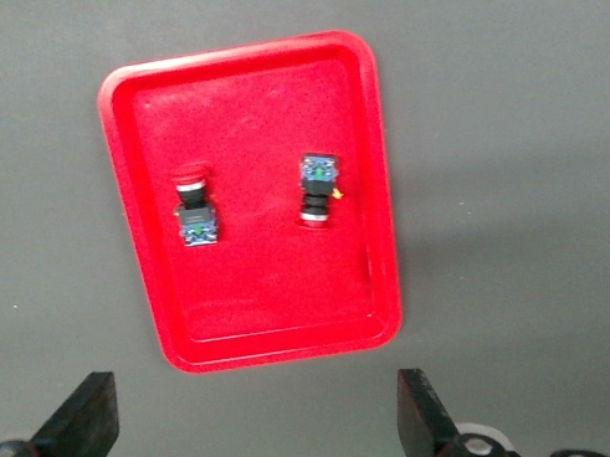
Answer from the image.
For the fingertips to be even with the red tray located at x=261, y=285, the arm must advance 368 mm.
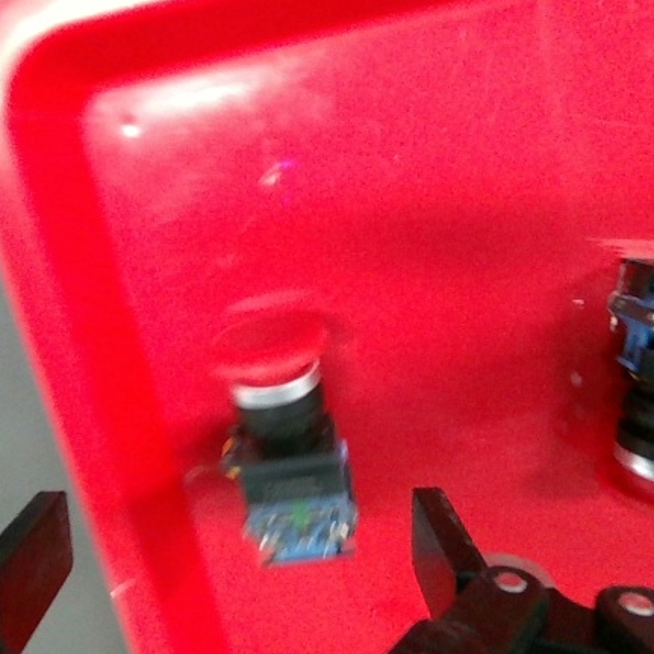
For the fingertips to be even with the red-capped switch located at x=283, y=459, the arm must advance 18 mm.
